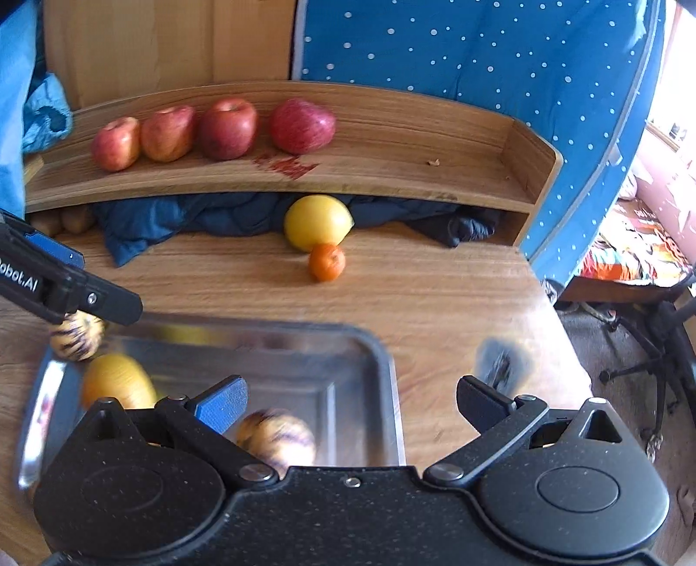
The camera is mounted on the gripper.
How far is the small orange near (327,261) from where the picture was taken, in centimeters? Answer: 28.4 centimeters
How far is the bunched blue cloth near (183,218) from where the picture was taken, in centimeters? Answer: 30.0 centimeters
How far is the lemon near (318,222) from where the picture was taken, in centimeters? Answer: 29.0 centimeters
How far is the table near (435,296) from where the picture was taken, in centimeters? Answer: 30.7 centimeters
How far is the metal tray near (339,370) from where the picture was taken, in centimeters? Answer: 24.5 centimeters
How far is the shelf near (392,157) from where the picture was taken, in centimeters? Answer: 33.8 centimeters
